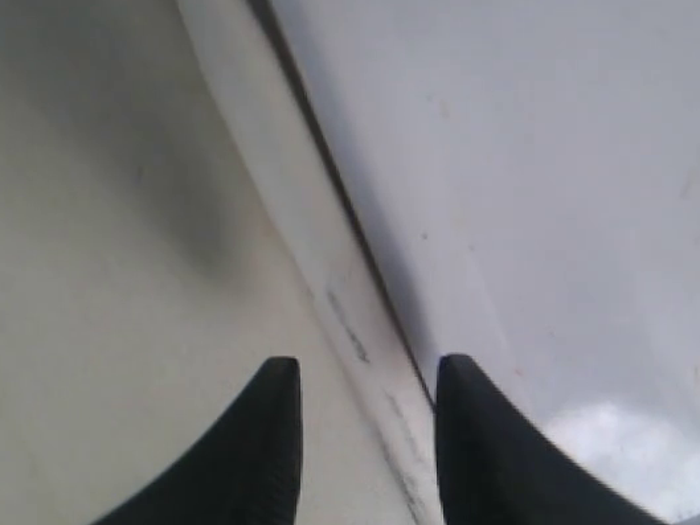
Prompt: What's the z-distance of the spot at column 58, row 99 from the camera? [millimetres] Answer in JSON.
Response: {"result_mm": 132}

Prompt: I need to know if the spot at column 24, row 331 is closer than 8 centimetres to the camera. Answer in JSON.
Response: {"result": false}

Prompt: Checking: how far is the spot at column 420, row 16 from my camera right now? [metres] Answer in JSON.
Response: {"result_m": 0.131}

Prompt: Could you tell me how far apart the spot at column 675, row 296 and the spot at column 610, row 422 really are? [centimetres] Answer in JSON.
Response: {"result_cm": 3.5}

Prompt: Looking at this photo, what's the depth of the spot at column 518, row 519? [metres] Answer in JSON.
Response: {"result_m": 0.070}

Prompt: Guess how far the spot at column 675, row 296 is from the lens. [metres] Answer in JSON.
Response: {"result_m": 0.157}

